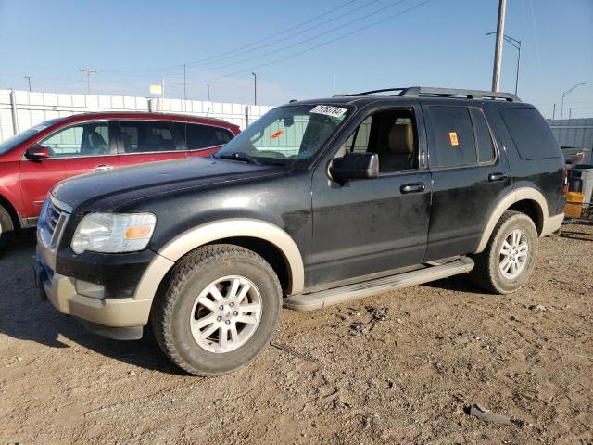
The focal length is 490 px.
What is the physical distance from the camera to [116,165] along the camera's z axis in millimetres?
6707

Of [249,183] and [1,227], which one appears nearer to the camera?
[249,183]

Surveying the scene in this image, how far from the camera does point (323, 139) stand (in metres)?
3.69

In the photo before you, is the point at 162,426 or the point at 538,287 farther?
the point at 538,287

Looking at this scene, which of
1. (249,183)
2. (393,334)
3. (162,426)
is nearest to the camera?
(162,426)

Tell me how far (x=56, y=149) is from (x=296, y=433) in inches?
215

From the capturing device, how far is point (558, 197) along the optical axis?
16.9ft

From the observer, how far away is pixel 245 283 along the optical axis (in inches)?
126

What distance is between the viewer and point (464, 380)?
3186mm

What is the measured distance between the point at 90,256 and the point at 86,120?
434cm

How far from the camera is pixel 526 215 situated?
4.92m

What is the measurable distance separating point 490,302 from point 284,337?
2.15m

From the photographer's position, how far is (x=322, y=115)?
3.96 metres

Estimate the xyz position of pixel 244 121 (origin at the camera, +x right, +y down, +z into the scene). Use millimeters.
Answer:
(-1807, -3469, 16766)

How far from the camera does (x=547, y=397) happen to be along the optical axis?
2994 millimetres

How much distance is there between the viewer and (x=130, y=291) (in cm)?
289

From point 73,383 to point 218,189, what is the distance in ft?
5.10

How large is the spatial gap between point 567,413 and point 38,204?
606 centimetres

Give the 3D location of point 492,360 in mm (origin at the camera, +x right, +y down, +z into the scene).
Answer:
(1402, 985, 3477)

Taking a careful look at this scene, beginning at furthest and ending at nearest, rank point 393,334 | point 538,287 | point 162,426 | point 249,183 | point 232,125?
point 232,125 > point 538,287 > point 393,334 > point 249,183 > point 162,426

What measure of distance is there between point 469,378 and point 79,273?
8.46ft

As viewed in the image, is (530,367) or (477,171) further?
(477,171)

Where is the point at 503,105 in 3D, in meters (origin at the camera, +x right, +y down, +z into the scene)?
(2.07, -1.17, 4.86)
